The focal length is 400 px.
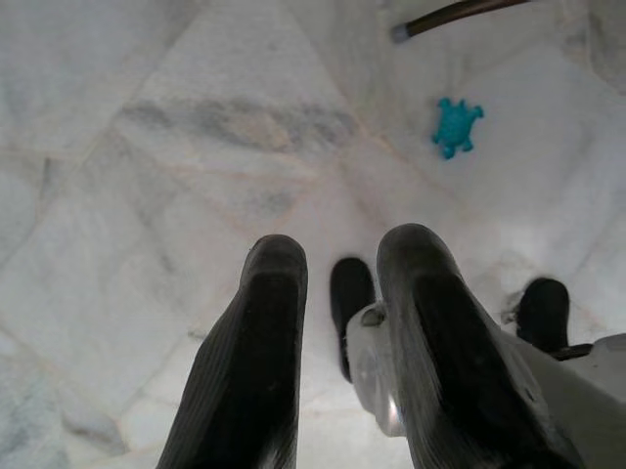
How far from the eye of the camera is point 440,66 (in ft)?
1.994

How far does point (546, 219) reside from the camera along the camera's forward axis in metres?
0.613

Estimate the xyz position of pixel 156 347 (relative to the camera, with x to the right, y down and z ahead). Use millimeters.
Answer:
(-260, 180, 641)

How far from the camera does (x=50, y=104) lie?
638mm

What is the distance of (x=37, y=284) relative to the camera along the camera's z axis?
64.7 cm

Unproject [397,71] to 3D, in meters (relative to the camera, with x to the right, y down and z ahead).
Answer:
(0.125, -0.256, 0.611)

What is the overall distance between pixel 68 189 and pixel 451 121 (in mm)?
617

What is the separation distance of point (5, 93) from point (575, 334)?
99.5 centimetres

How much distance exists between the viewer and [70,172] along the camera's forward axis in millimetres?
640

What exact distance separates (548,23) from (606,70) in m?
0.116

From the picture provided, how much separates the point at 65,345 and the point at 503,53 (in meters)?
0.842

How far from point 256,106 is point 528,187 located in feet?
1.454

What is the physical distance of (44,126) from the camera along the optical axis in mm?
640

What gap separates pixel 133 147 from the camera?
2.080 feet

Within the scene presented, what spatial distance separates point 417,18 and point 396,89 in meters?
0.115

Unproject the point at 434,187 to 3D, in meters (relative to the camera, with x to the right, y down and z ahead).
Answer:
(0.183, -0.077, 0.614)

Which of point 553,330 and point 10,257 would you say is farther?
point 10,257

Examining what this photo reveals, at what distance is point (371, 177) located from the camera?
61.7cm

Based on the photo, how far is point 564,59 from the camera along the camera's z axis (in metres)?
0.605
